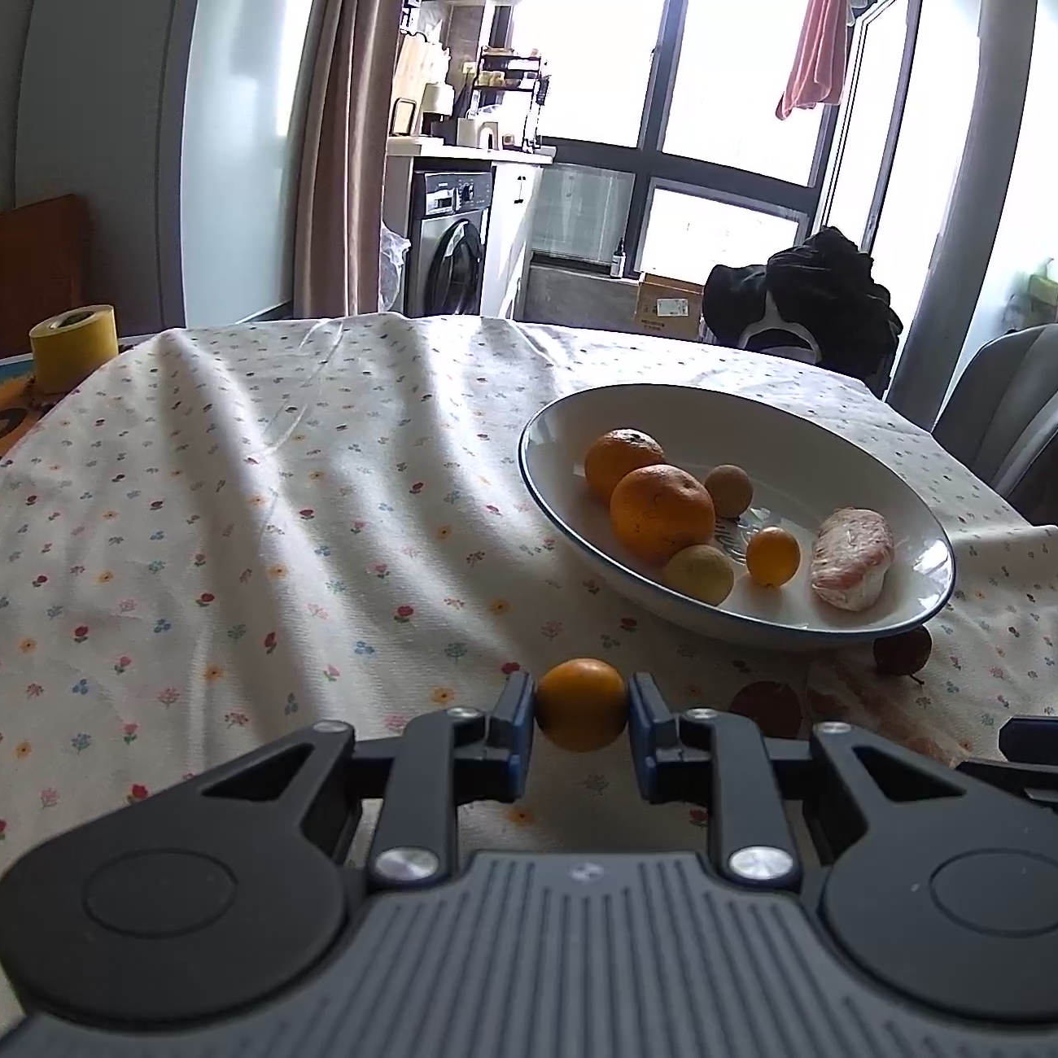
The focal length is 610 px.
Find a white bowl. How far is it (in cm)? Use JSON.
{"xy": [805, 472], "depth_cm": 32.7}
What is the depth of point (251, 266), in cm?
90.9
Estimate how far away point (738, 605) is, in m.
0.245
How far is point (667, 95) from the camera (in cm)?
218.8
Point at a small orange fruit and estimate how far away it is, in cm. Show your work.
Position in the image: (774, 548)
Endpoints: (773, 526), (773, 587)
Size in the image = 587 - 526 = 61 px
Real size ~ 2.6 cm
Distance from the camera = focal length * real size / size in the image = 610 * 2.6 / 61 = 26.0 cm
